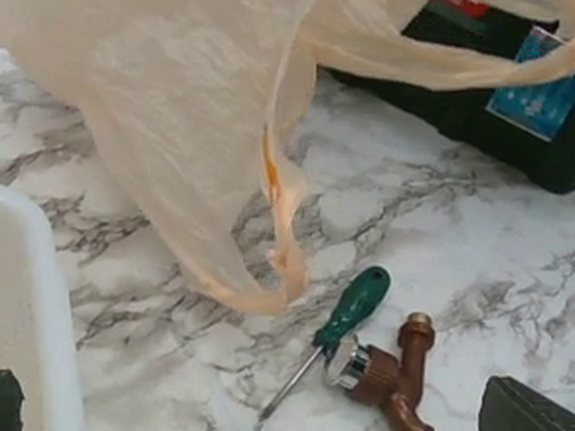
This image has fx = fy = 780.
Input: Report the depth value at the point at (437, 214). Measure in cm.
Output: Approximately 69.6 cm
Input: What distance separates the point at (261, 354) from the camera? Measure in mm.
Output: Approximately 533 mm
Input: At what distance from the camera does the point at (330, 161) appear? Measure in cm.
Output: Approximately 70.5 cm
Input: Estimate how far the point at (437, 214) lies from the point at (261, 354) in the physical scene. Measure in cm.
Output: Approximately 24.3 cm
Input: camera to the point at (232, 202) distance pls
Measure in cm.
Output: Approximately 45.2 cm
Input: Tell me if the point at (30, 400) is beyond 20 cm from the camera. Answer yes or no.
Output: Yes
